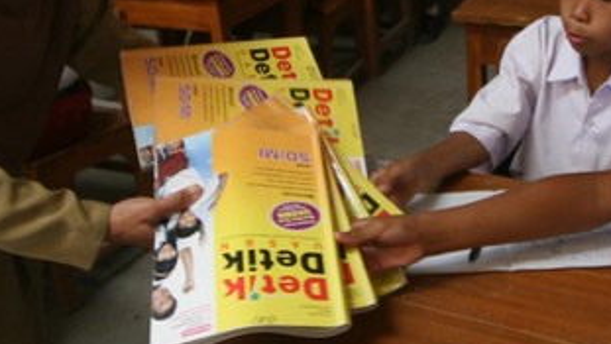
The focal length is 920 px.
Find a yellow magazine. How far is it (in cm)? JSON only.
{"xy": [248, 236], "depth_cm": 79.6}
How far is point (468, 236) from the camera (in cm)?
88.7
